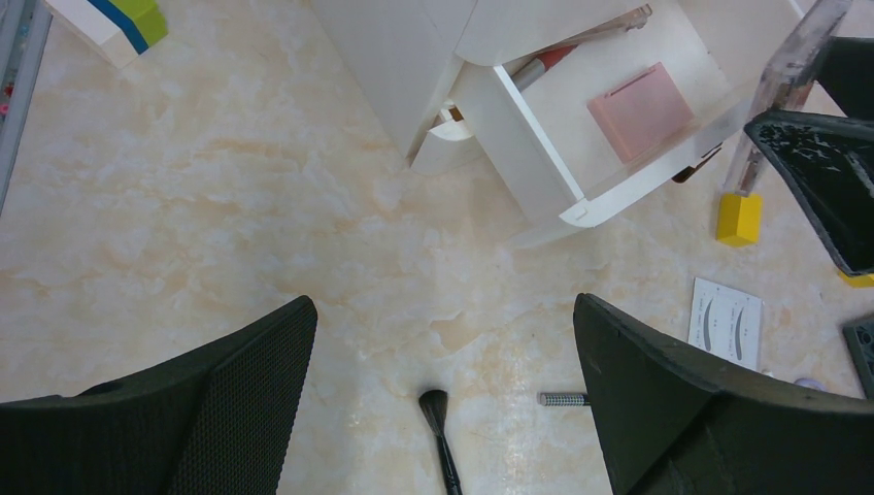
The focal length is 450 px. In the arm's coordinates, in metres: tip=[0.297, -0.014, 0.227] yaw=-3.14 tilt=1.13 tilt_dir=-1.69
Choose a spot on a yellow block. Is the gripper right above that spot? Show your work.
Yellow block: pixel (738, 208)
Where the gripper would land: (378, 336)
Error right in the image: about 0.342 m
Error up in the image: about 0.124 m
Image right, in the arm's axes = (cos(yaw), sin(yaw)) = (cos(-3.14), sin(-3.14)) = (-1.000, -0.002)
Image up, in the arm's axes = (-sin(yaw), cos(yaw)) = (0.002, -1.000)
Move = error right * image right + error up * image up = 0.342 * (-1.000, -0.002) + 0.124 * (0.002, -1.000) = (-0.342, -0.125) m
Target = tip + move = (0.297, -0.014) + (-0.342, -0.125) = (-0.045, -0.139) m
Distance to move = sqrt((-0.342)^2 + (-0.125)^2) = 0.364 m
Lined up (within 0.02 m)? 0.364 >= 0.02, so no
